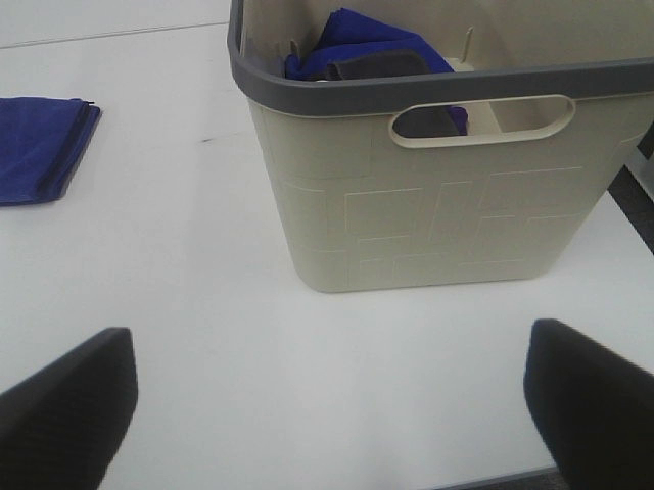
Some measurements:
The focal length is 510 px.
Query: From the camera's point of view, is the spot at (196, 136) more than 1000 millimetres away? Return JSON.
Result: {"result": false}
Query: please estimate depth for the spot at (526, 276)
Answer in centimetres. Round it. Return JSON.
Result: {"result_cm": 41}
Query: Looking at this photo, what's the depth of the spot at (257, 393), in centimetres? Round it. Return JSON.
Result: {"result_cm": 37}
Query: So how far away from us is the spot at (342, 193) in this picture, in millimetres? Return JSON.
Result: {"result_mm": 304}
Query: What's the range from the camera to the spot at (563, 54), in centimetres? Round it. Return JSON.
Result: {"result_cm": 40}
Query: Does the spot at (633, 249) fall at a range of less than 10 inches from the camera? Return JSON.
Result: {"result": false}
